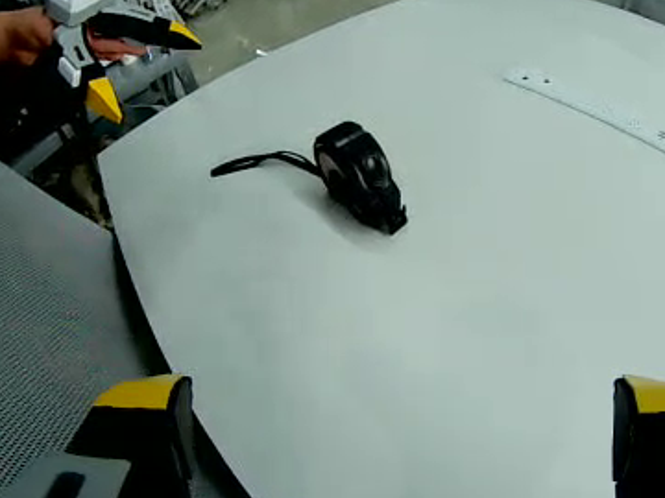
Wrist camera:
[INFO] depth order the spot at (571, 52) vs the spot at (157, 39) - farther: the spot at (571, 52)
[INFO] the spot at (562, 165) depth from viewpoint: 0.379 m
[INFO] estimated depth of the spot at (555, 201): 0.350 m
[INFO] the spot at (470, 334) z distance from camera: 0.292 m
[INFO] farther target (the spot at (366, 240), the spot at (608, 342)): the spot at (366, 240)
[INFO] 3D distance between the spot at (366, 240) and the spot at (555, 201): 0.197 m
